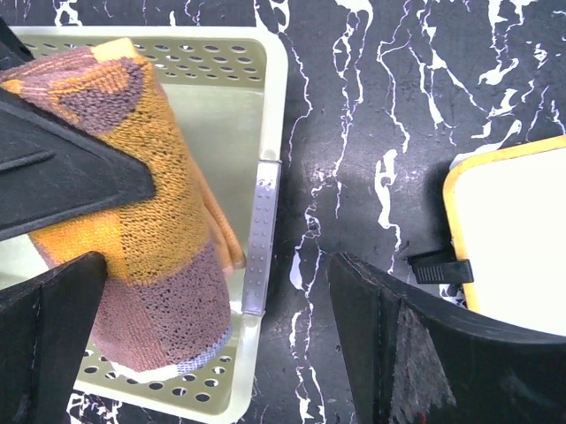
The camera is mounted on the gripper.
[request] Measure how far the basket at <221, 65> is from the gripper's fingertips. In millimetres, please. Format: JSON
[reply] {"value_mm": 137}
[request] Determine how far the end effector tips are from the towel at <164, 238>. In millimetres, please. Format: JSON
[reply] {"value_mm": 21}
